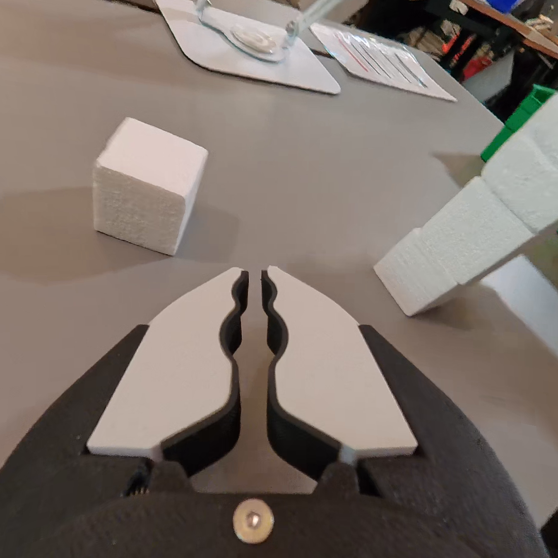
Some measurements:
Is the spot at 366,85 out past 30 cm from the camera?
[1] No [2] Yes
2
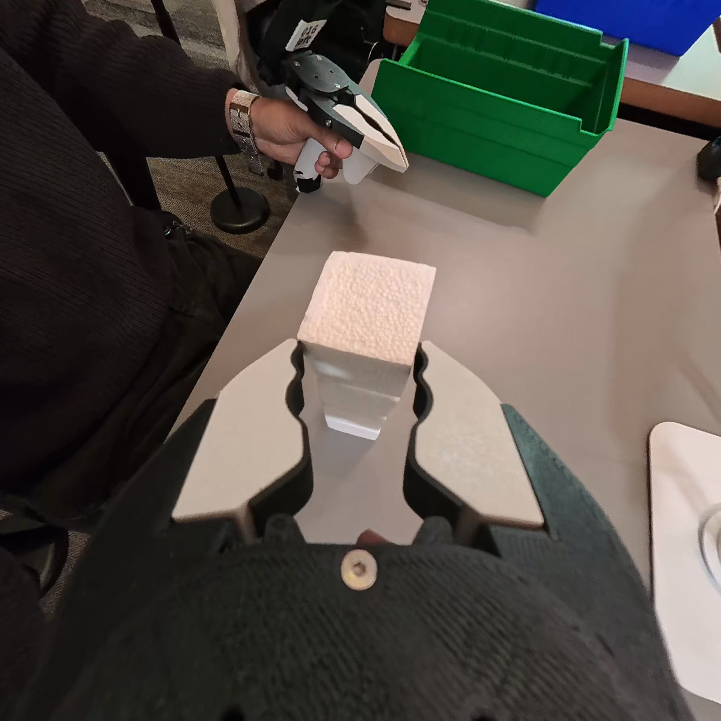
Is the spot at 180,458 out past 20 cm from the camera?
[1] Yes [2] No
2
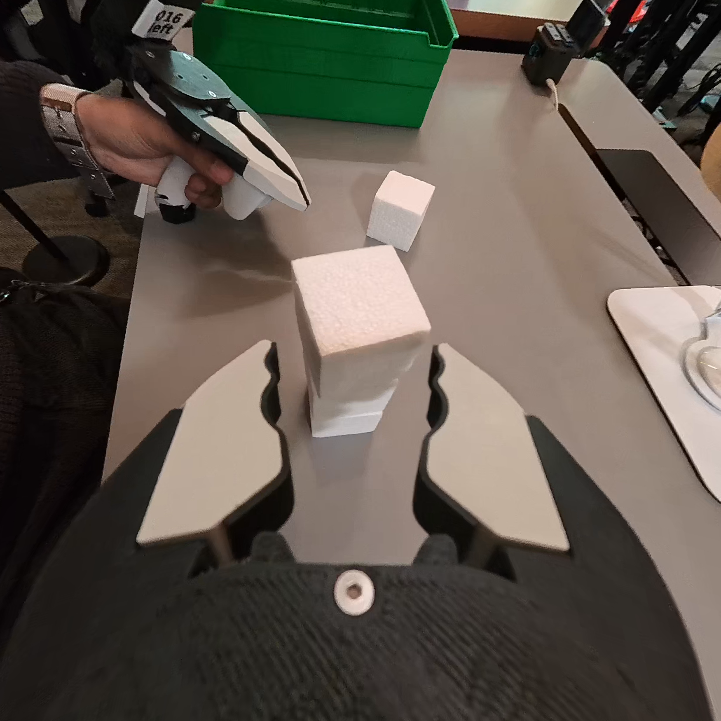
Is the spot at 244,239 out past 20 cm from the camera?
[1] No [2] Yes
2
